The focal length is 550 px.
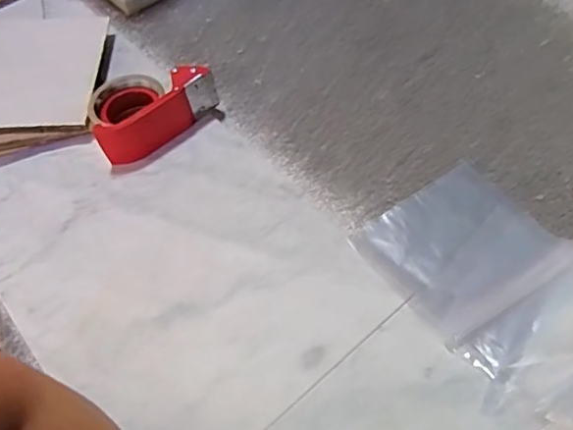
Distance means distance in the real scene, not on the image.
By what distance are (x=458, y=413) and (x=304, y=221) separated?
0.241 meters

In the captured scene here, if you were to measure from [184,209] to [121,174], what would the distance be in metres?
0.101

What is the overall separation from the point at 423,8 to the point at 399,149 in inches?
10.33

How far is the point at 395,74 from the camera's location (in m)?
0.707

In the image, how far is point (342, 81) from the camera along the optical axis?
0.704 metres

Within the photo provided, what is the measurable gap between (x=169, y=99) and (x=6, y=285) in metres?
0.261

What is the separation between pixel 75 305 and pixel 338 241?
0.270 meters

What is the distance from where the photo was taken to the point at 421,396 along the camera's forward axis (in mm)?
469

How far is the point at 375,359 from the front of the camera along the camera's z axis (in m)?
0.488

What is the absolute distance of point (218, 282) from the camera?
54.8 cm

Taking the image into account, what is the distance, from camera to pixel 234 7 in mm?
827

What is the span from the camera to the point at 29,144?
0.668 metres

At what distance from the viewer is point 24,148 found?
669 mm

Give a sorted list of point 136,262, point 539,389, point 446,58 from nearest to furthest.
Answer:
1. point 539,389
2. point 136,262
3. point 446,58

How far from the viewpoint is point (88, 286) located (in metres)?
0.559

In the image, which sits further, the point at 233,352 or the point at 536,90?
the point at 536,90

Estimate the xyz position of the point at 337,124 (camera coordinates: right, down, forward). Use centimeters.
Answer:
(6.2, -11.0, 67.0)

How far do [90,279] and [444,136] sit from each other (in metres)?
0.421

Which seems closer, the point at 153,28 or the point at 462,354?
the point at 462,354

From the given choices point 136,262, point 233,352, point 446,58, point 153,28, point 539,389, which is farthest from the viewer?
point 153,28

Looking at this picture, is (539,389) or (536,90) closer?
(539,389)

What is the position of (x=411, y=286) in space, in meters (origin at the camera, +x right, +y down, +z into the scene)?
(0.121, 0.069, 0.531)

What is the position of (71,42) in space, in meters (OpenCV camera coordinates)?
(-0.300, -0.240, 0.782)
